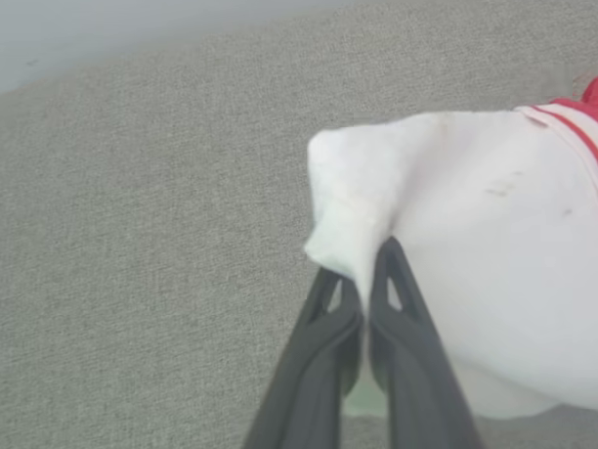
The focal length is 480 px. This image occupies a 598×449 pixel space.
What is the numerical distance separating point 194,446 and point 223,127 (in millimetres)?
179

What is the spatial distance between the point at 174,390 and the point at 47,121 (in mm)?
219

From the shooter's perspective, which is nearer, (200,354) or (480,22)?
(200,354)

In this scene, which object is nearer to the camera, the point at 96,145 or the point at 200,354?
the point at 200,354

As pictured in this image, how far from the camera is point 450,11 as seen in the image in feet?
1.049

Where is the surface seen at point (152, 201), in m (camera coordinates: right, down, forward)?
(-0.082, -0.013, 0.287)

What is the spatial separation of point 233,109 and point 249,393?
0.575ft

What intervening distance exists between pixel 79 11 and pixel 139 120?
0.243 metres

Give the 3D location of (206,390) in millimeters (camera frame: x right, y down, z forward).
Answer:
(-41, 75, 226)

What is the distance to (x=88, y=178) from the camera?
1.015ft

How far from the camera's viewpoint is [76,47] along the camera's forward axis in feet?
1.729

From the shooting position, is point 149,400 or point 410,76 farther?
point 410,76

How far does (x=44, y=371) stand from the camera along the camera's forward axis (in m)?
0.253

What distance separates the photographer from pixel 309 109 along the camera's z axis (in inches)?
11.66

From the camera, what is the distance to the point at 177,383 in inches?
9.12

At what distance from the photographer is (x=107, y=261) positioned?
27.4 cm

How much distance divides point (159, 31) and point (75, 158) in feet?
0.817

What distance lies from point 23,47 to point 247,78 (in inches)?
12.88

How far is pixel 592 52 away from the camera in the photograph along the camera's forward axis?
269 millimetres

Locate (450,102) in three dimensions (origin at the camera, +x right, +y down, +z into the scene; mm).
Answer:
(89, -73, 272)

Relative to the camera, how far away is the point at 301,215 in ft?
0.843
